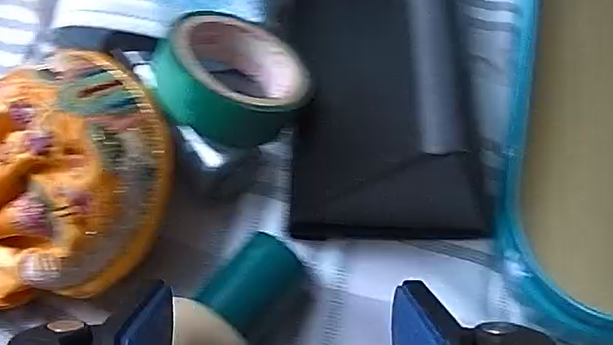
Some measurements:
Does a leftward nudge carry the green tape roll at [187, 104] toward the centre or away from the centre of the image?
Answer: away from the centre
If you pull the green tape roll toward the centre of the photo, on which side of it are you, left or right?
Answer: right
